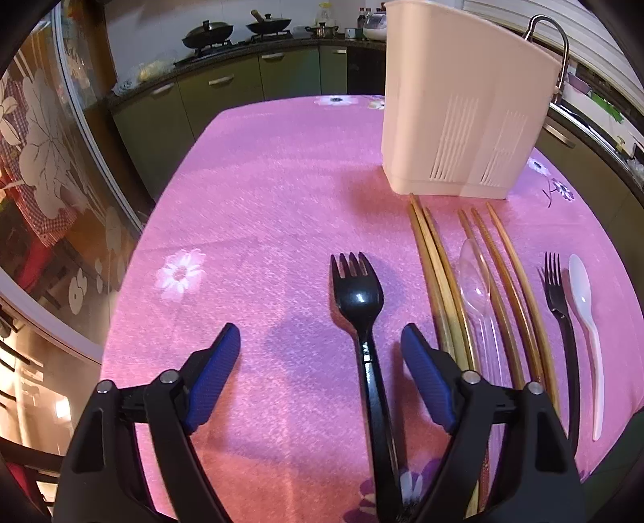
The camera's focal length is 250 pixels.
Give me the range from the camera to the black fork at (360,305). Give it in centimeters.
12.8 centimetres
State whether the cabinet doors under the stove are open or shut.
The cabinet doors under the stove are shut.
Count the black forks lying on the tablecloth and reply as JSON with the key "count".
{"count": 2}
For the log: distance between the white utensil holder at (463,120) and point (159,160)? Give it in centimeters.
154.6 centimetres
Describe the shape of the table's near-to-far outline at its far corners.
Rounded corners
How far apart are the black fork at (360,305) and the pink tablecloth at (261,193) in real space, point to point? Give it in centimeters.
13.6 centimetres
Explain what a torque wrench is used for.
A torque wrench is used to tighten a bolt or nut to a specific torque.
